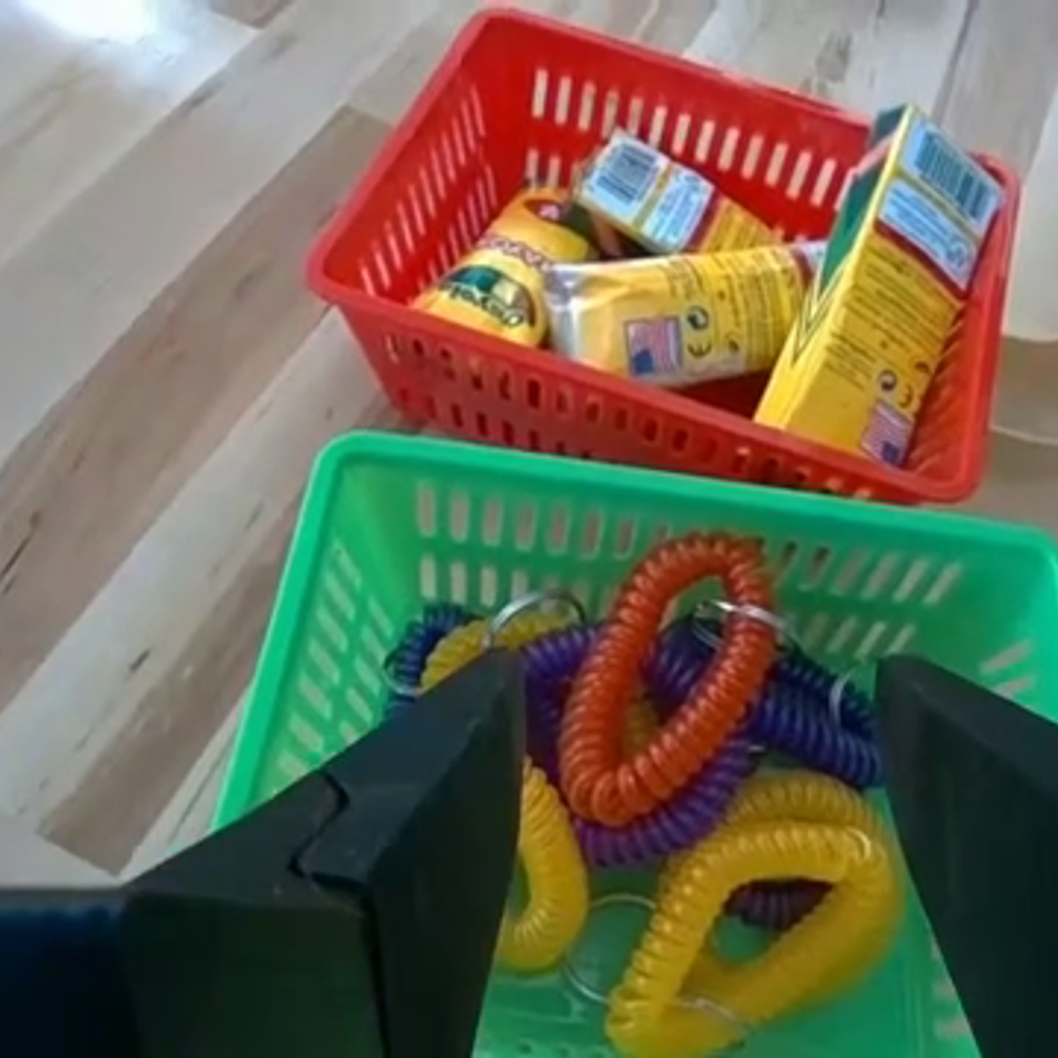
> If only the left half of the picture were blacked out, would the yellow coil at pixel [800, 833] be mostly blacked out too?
No
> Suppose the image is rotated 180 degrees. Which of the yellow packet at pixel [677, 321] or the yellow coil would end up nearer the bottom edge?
The yellow packet
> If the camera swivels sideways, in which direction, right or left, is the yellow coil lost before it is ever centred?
Left
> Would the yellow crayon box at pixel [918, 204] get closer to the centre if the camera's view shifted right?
Yes
